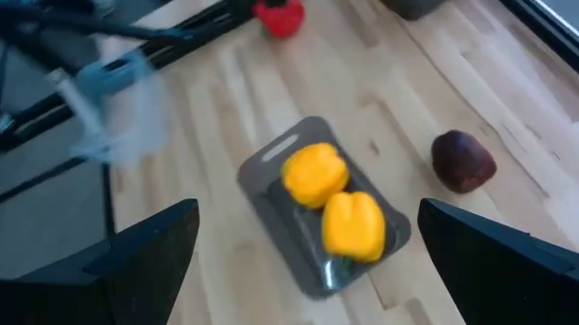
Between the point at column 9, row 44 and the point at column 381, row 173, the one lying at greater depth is the point at column 9, row 44.
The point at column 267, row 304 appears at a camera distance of 40.8 cm.
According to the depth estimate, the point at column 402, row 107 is 45.8 cm from the camera.
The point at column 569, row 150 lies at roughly 37.4 cm from the camera.
